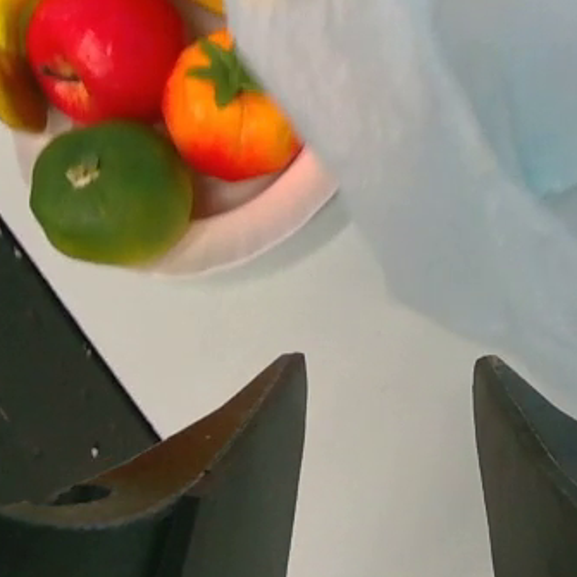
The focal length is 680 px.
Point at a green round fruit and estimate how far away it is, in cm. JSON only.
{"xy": [109, 200], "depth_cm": 30.7}
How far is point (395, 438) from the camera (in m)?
0.36
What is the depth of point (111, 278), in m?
0.40
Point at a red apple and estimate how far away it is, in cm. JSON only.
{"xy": [105, 33], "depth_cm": 32.6}
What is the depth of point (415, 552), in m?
0.36
